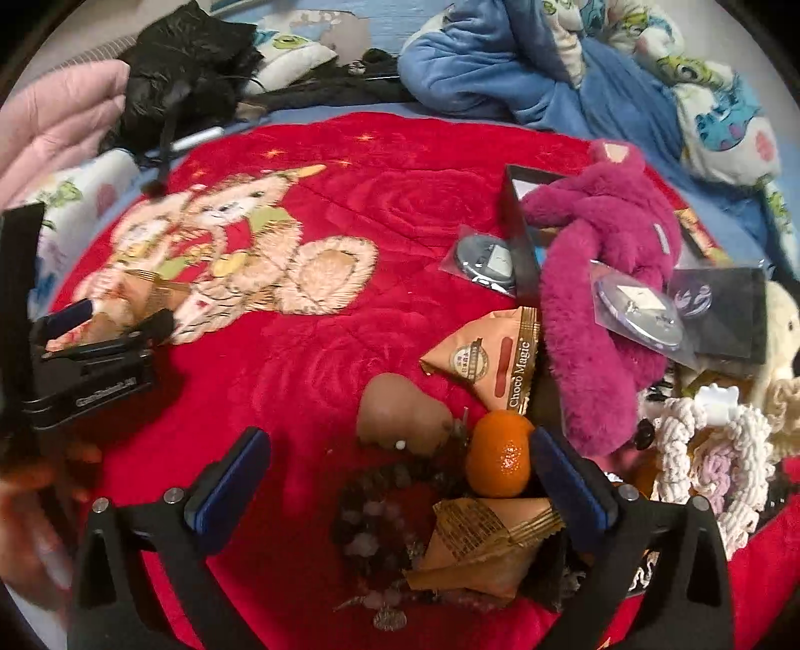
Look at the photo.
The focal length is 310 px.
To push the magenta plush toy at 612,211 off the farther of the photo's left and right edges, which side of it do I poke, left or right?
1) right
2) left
1) right
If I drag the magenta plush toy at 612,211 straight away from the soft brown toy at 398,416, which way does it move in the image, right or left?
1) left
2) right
2) right
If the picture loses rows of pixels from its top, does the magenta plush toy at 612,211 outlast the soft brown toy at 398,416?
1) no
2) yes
1) no
